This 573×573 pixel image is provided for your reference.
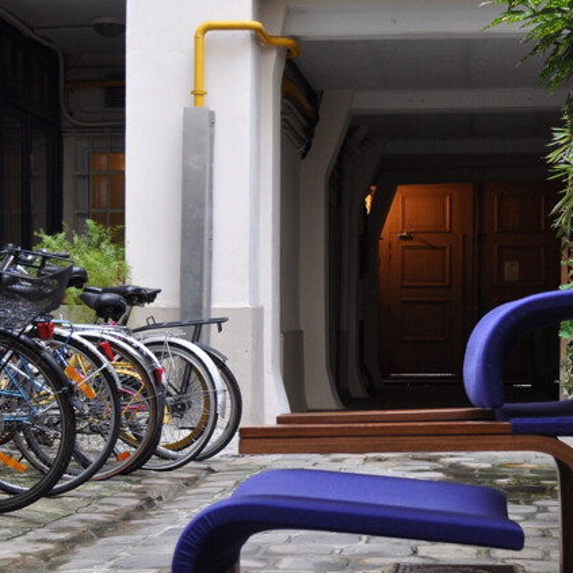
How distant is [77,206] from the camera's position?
10.5m

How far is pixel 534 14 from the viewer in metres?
3.47

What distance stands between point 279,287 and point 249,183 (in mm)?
1729

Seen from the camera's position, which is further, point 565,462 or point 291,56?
point 291,56

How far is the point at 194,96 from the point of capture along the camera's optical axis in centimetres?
777

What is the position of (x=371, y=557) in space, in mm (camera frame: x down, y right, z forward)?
(948, 296, 3981)

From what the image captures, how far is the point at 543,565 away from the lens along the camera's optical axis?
3.77 meters

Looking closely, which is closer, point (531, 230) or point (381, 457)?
point (381, 457)

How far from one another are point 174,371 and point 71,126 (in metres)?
4.50

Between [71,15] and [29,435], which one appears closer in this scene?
[29,435]

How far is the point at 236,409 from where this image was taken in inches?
250

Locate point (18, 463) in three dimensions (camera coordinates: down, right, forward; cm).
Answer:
(77, -116, 505)

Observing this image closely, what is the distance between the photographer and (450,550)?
4097 mm

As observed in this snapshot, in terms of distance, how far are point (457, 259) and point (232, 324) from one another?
7957mm

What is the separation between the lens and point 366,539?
14.4ft

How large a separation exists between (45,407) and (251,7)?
3.80 m

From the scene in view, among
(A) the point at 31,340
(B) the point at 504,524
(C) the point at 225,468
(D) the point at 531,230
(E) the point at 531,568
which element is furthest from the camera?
(D) the point at 531,230

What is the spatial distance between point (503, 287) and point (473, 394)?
12.9 meters

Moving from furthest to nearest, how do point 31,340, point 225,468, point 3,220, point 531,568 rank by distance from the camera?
point 3,220
point 225,468
point 31,340
point 531,568

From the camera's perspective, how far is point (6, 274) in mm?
4694

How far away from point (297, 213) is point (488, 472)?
510 cm

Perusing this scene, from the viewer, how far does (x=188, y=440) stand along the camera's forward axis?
21.1ft

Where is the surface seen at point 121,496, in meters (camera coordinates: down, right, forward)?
(0.97, -0.77, 5.38)
